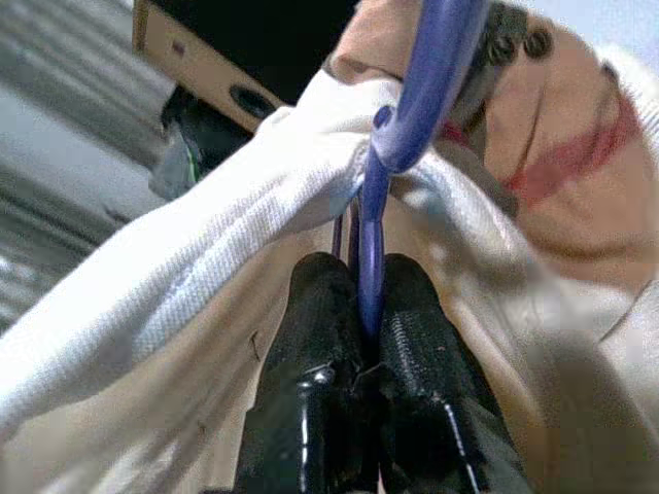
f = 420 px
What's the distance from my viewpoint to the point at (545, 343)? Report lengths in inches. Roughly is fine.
about 4 inches
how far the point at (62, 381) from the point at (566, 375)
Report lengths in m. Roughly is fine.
about 0.10 metres
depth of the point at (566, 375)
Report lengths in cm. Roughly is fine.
about 9 centimetres
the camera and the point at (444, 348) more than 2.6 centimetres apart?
yes
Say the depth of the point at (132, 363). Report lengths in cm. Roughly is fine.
about 7 centimetres
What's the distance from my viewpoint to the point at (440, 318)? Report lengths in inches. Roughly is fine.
about 3 inches
